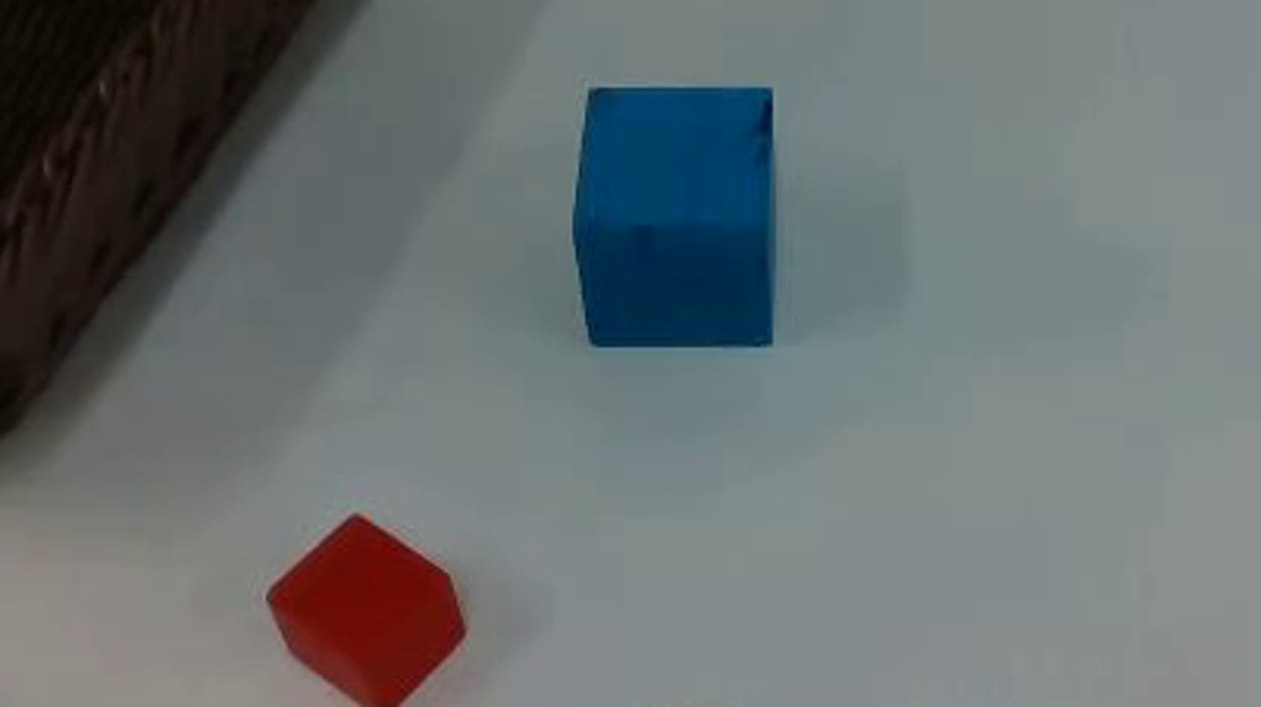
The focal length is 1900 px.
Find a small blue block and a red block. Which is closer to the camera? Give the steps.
Small blue block: pixel (674, 211), depth ≈ 47.1 cm
Red block: pixel (367, 611), depth ≈ 42.7 cm
Depths: 42.7 < 47.1
Answer: red block
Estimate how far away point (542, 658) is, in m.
0.448
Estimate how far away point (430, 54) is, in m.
0.586
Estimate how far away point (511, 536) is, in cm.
47.1
